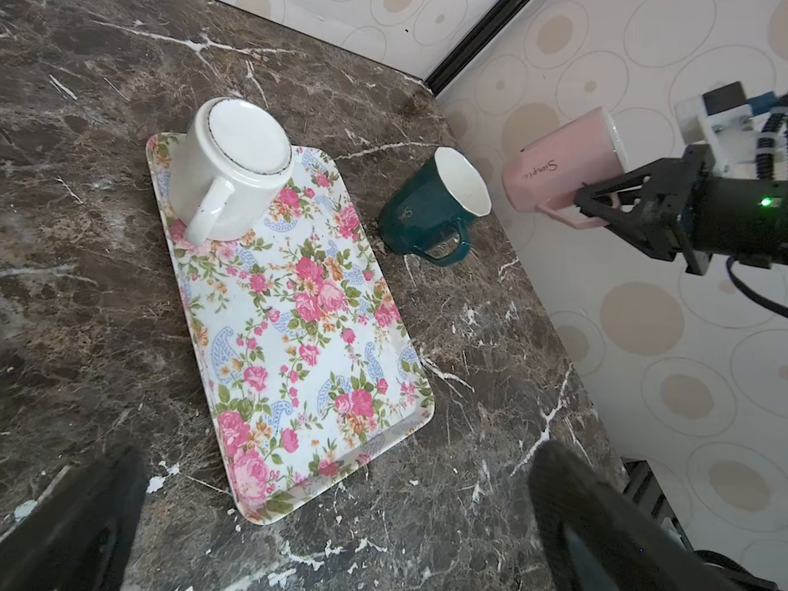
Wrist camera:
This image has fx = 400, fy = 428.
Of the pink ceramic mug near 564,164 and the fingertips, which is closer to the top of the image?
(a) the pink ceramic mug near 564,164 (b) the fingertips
(a)

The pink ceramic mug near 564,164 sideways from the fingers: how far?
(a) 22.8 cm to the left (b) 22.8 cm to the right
(b)

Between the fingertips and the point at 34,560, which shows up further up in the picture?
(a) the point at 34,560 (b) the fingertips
(b)

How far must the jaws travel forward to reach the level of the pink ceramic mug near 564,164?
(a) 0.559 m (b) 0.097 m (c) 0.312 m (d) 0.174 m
(c)

